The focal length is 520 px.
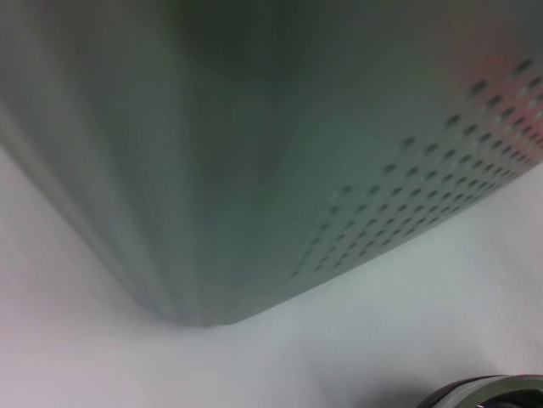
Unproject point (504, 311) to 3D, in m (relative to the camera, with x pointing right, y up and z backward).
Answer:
(0.100, -0.044, -0.219)

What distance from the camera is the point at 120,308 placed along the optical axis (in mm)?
201

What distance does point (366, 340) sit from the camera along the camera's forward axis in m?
0.207

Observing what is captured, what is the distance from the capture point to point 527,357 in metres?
0.212

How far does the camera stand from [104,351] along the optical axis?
0.638 ft

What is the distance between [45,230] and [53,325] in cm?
3.9

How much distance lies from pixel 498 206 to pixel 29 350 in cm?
20.5

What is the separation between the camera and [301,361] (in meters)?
0.201

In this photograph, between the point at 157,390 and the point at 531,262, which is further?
the point at 531,262

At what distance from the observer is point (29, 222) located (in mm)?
210

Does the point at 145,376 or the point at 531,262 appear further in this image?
the point at 531,262

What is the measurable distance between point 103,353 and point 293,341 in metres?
0.072

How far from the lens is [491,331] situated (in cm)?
21.5

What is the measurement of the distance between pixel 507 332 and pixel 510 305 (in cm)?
1.2

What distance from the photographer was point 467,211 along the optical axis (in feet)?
0.772

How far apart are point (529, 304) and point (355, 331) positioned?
77 mm

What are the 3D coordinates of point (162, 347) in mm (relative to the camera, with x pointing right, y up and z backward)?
(-39, -53, -197)

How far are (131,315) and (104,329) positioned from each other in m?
0.011

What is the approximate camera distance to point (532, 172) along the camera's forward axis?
0.807 ft

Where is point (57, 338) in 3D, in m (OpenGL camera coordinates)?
(-0.078, -0.049, -0.194)
